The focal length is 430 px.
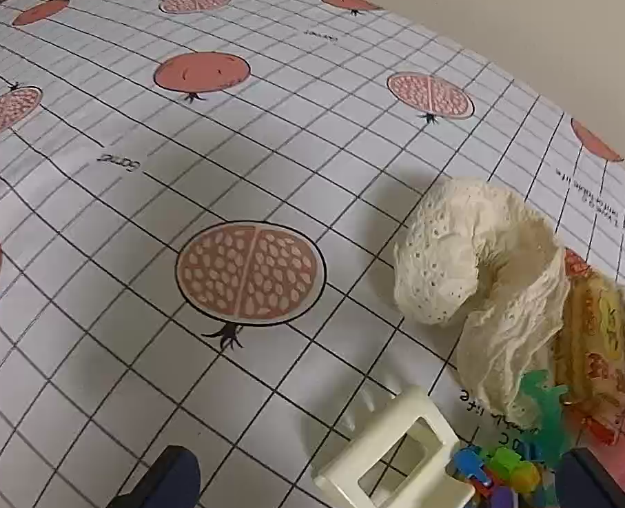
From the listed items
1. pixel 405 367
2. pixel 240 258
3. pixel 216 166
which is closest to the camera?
pixel 405 367

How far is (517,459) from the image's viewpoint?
0.441 feet

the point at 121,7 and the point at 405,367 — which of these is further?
the point at 121,7

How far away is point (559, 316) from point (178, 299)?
0.573ft

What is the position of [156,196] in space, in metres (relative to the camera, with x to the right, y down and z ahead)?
(-0.087, -0.034, 0.223)

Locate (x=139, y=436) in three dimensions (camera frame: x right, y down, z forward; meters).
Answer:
(-0.075, 0.072, 0.155)

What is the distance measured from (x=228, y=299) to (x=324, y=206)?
76mm

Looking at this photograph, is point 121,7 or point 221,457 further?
point 121,7

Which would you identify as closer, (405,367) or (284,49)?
(405,367)

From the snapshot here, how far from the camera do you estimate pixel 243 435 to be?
161 mm

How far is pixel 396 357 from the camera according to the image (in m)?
0.189

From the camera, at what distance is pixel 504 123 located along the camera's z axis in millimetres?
317

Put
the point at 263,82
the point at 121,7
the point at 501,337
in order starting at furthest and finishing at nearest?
the point at 121,7 → the point at 263,82 → the point at 501,337

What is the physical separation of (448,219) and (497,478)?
109 millimetres

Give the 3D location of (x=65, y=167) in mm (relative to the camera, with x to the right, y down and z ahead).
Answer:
(-155, -60, 229)

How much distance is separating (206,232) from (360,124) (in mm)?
132

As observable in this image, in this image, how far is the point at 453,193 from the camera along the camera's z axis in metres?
0.183

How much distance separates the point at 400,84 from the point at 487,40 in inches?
5.39

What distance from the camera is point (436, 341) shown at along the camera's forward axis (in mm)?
197

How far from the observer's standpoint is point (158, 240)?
0.208 m

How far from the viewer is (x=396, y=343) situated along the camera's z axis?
19.3 cm

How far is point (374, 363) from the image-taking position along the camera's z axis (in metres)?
0.187
